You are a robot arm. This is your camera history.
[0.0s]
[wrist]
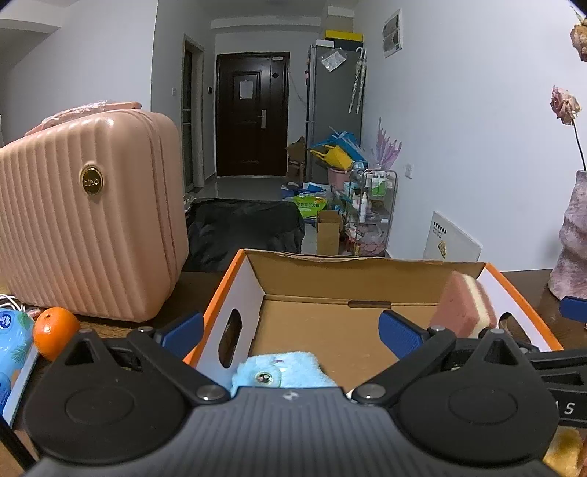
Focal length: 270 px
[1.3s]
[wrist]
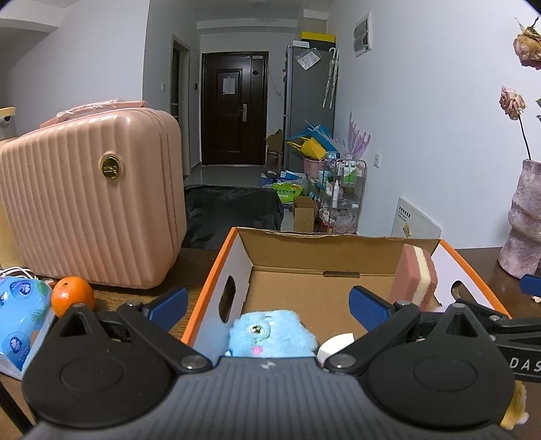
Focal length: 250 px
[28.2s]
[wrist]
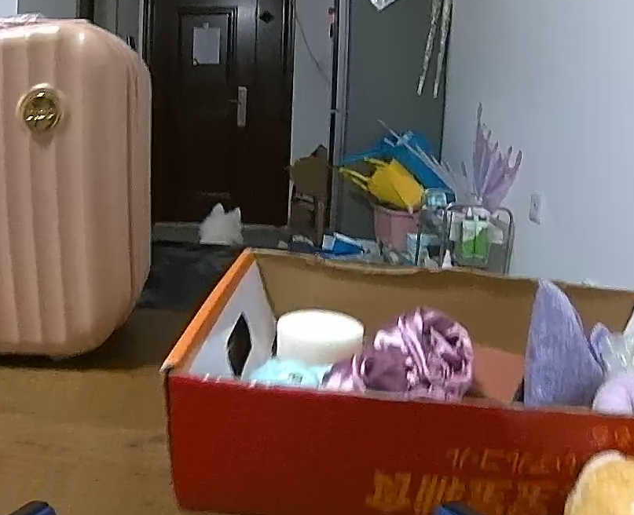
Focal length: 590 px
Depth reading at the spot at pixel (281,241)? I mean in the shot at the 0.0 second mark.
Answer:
107.0cm
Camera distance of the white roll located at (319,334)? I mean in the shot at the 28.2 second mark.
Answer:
39.3cm
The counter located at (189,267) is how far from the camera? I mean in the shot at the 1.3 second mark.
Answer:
37.8cm
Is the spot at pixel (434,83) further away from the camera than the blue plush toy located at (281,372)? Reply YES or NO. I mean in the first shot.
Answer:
YES
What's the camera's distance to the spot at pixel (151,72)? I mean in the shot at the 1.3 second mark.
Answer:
208.9cm
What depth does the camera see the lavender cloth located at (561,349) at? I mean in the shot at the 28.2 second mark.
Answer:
31.4cm
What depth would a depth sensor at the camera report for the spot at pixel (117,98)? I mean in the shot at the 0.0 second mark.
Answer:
190.3cm
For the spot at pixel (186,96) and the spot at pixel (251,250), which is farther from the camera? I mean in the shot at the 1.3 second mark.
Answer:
The spot at pixel (186,96)
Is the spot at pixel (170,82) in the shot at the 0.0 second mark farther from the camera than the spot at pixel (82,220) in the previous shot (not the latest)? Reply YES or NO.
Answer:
YES
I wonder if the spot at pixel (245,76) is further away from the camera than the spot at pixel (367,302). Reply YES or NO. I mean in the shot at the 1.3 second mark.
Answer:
YES
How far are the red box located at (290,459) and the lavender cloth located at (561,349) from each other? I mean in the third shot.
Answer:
17.6cm
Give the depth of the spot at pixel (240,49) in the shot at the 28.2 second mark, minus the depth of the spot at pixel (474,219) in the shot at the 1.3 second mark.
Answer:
377.1cm
